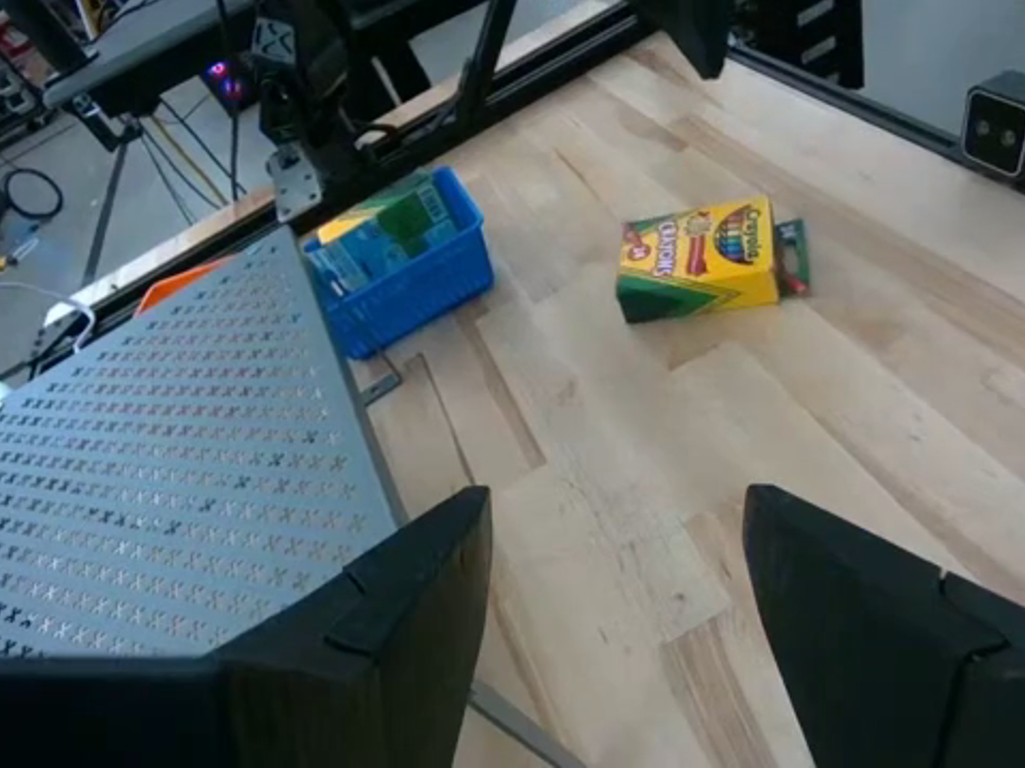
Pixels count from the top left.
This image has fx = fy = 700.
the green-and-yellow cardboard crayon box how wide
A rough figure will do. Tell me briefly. Just about 9 cm.
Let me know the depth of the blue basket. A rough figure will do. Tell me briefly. Somewhere near 50 cm.
